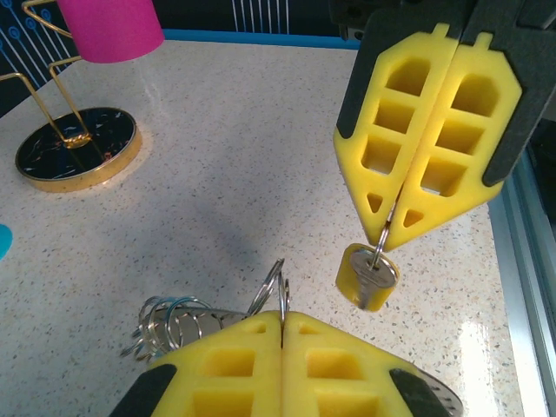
The yellow-tagged key at <369, 276> is at a depth of 4.3 in.
Relative to the camera, the point at <518, 97> sits at a depth of 3.4 in.
The range from the camera to the point at <78, 182> is 15.9 in.
The image puts the point at <433, 212> at a depth of 3.9 in.
